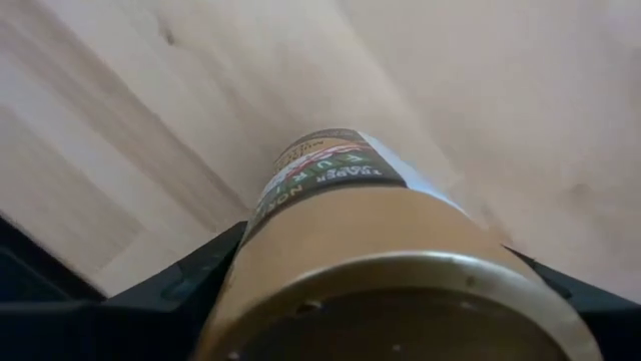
So which is further, point <609, 99> or the printed label at pixel <350, 241>? point <609, 99>
What's the spatial distance between the printed label at pixel <350, 241> and point <609, 99>? approximately 0.184 metres
camera to point <41, 228> distance pls approximately 0.173 metres
Of point <498, 73> and point <33, 341>, which is a longer way from the camera? point <498, 73>
If you stretched a string from point <498, 73> straight to point <41, 228>, how long would it be? approximately 0.248 metres
Measure point <42, 240> to point <413, 188>, straight line. approximately 0.202 metres
Tell me how far into the scene point <413, 188> sits, measured from the camera. approximately 0.073 metres
What depth would a depth sensor at the camera report for point <42, 240>? approximately 0.175 metres
